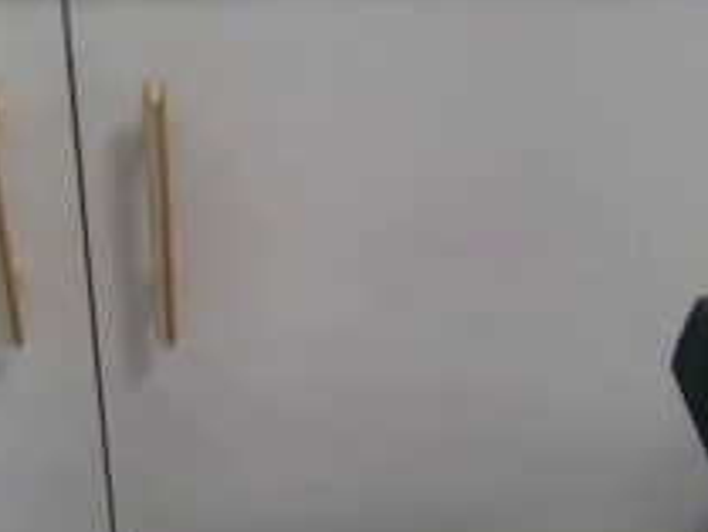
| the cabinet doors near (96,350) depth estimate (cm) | 59 |
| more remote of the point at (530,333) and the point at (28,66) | point at (530,333) |
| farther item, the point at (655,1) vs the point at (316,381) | point at (316,381) |
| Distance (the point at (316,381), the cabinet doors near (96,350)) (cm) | 13 |
